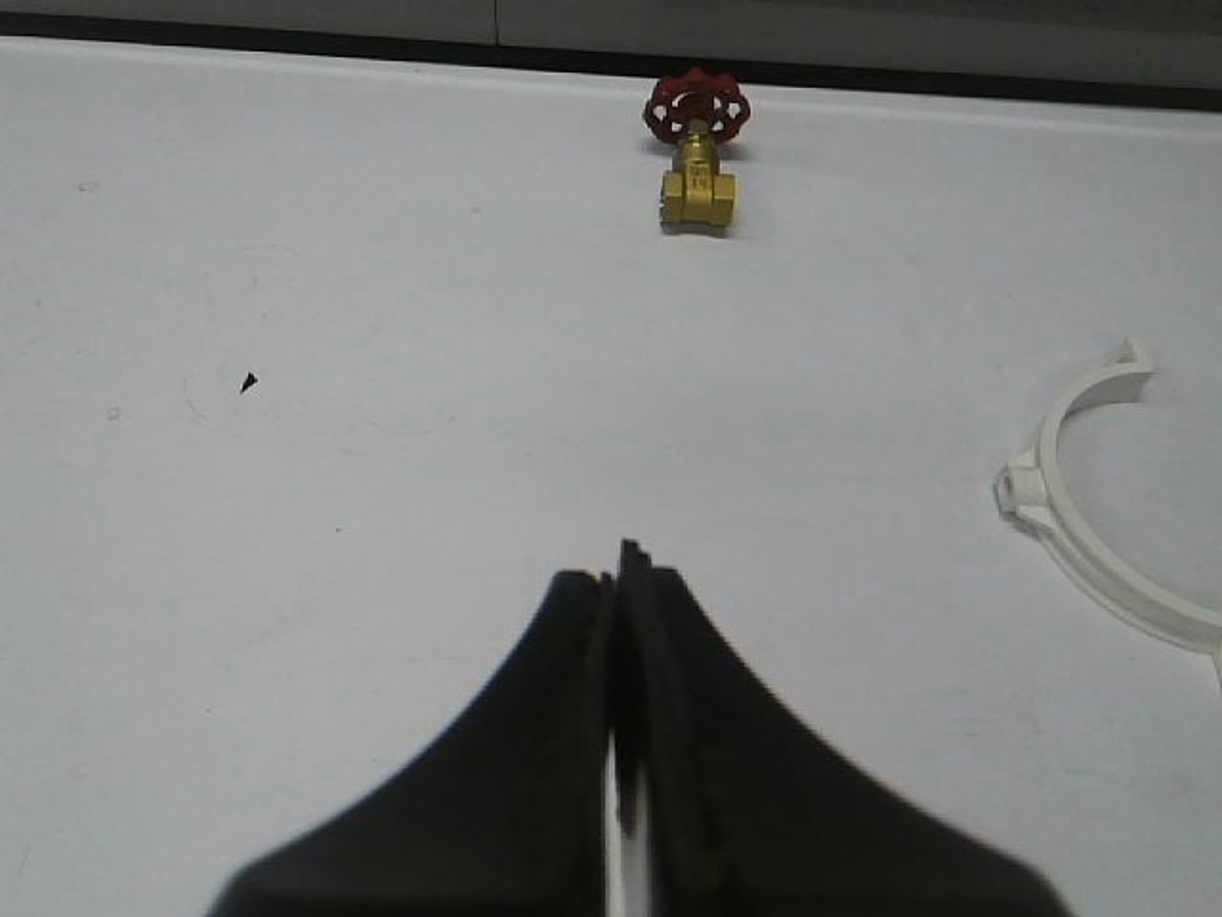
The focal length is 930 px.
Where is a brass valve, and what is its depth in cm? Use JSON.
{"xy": [697, 109], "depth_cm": 47.7}
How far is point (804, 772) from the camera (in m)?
0.075
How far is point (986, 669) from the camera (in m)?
0.332
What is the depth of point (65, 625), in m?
0.324
